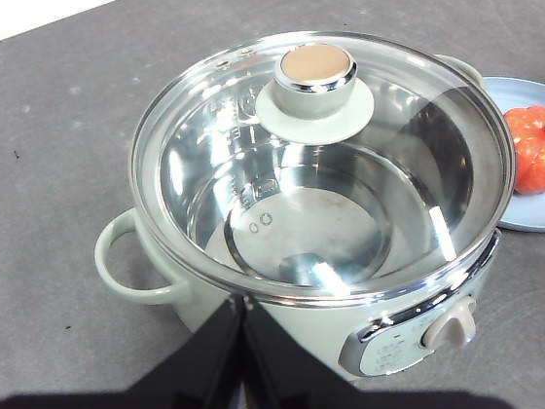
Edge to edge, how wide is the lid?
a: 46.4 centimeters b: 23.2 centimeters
b
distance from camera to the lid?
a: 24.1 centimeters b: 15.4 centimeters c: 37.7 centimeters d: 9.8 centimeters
c
